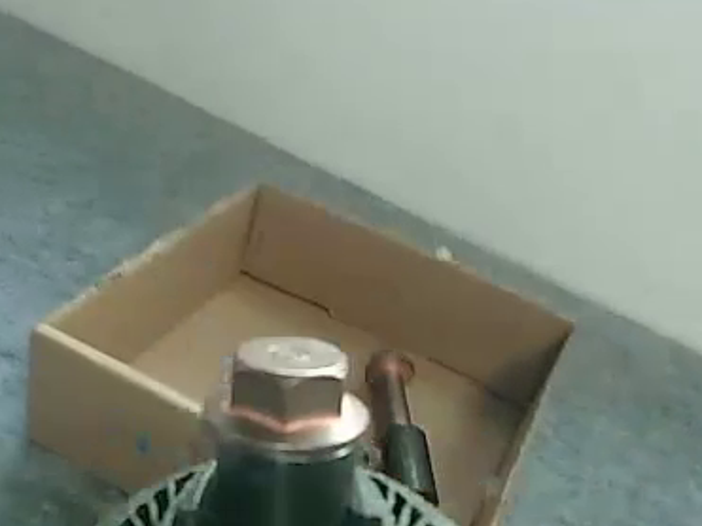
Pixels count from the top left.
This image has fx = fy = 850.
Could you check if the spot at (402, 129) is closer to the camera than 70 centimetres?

yes

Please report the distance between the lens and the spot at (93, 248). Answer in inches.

15.7

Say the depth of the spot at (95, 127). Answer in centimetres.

50.8

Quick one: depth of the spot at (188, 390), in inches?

12.9

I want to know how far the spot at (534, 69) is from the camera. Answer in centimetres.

45.3

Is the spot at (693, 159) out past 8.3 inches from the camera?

yes

